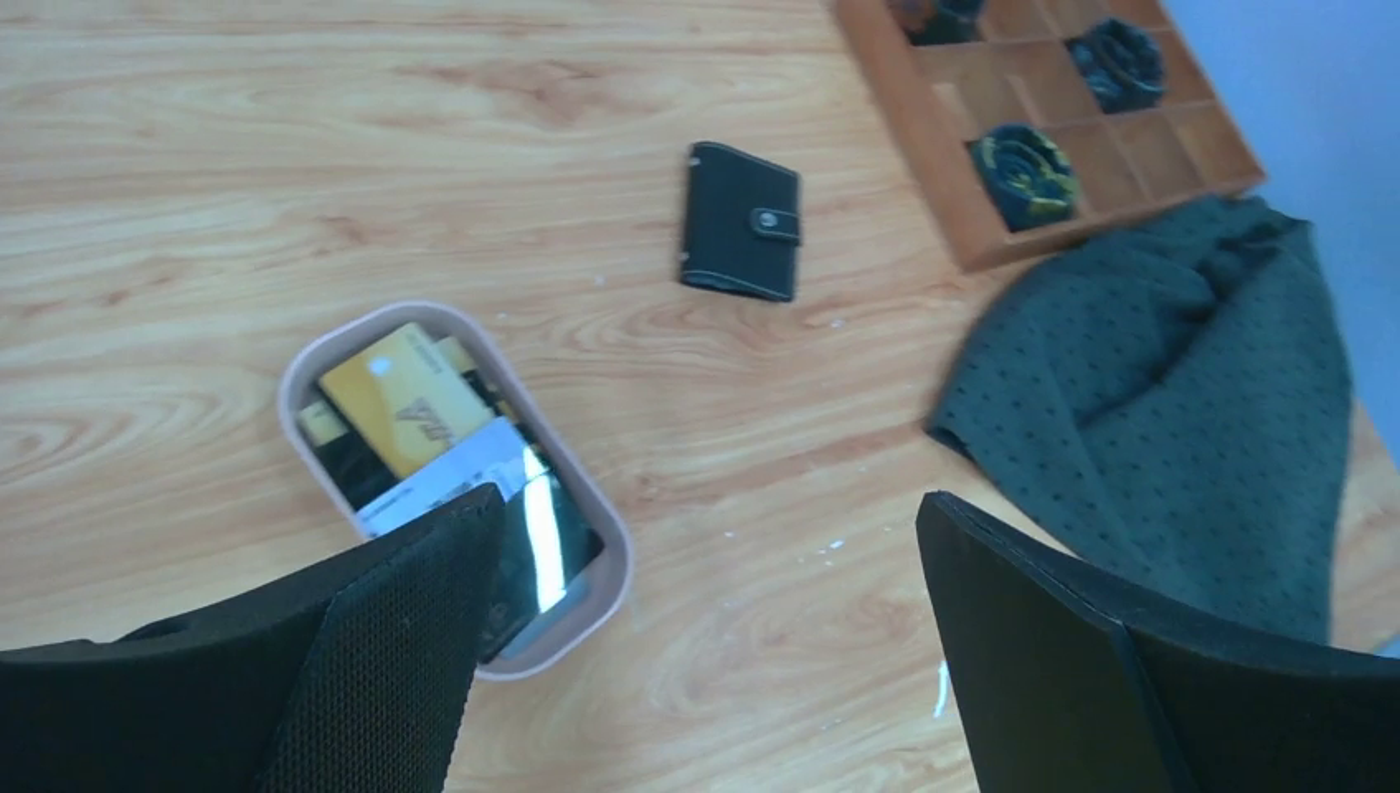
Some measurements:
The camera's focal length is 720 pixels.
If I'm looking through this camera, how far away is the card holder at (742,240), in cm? approx. 46.8 centimeters
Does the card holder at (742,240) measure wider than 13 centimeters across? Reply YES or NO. NO
